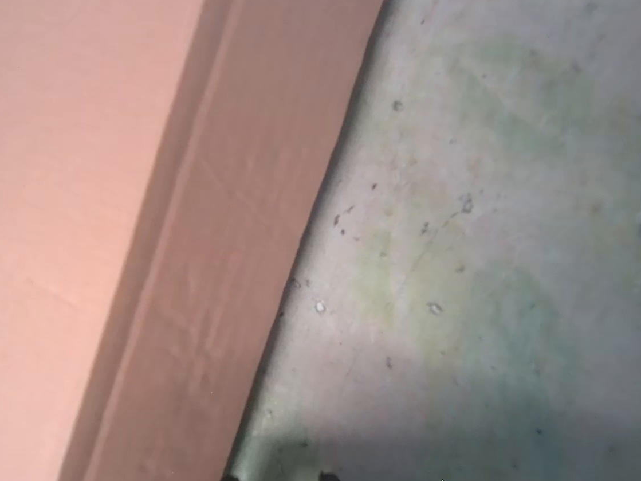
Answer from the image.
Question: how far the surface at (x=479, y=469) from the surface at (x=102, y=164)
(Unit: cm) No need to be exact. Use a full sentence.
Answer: Measured in 3D, the distance from the surface at (x=479, y=469) to the surface at (x=102, y=164) is 10 centimetres.

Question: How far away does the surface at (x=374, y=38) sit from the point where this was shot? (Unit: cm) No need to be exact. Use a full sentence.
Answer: Seen from the camera, the surface at (x=374, y=38) lies at a depth of 11 centimetres.

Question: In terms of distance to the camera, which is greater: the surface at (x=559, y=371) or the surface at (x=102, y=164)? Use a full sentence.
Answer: Measured from the camera, the farther of the surface at (x=559, y=371) and the surface at (x=102, y=164) is the surface at (x=559, y=371).

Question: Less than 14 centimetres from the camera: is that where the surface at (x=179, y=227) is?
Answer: yep

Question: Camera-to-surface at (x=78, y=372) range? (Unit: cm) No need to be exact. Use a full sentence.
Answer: The surface at (x=78, y=372) sits 6 centimetres from the camera.

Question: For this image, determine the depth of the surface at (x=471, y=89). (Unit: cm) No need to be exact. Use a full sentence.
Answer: The surface at (x=471, y=89) is at a depth of 10 centimetres.

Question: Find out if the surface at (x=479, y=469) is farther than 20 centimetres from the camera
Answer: nope

